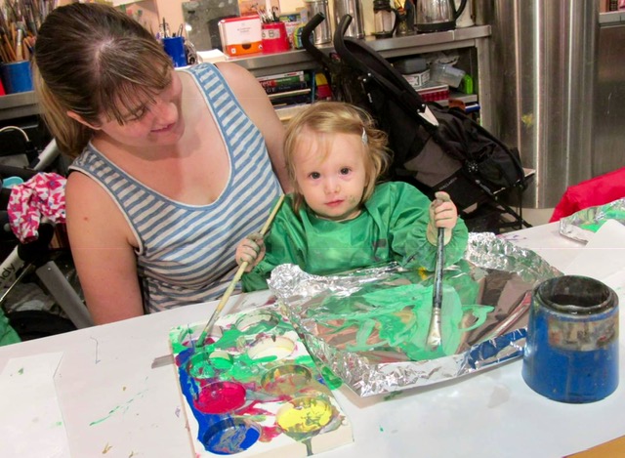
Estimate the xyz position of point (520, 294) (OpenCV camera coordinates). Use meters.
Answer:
(0.25, 0.08, 0.73)

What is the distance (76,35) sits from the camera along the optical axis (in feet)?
2.63

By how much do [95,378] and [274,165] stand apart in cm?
54

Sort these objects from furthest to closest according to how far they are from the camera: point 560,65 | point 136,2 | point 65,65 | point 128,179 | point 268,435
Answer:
1. point 560,65
2. point 136,2
3. point 128,179
4. point 65,65
5. point 268,435

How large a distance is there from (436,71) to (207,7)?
2.69 feet

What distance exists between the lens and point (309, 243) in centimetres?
94

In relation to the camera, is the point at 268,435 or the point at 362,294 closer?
the point at 268,435

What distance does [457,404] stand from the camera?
609mm

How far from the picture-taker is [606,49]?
2145 mm

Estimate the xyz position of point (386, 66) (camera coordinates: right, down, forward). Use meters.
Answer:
(0.20, -0.43, 1.60)

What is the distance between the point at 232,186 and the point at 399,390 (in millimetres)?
536

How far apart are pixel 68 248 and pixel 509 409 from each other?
3.11 ft

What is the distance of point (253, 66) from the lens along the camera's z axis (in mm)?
1882

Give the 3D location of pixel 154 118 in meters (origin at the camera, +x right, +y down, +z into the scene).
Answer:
(-0.23, -0.16, 0.87)

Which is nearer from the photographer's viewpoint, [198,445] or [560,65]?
[198,445]

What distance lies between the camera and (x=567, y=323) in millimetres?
553

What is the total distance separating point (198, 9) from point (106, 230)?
50.4 inches

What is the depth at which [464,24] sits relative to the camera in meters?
2.11

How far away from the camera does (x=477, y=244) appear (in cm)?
86

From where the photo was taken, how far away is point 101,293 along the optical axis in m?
1.01

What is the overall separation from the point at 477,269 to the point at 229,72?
59cm

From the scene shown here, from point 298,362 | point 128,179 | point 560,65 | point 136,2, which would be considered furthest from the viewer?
point 560,65

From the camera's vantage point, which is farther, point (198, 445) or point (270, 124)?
point (270, 124)
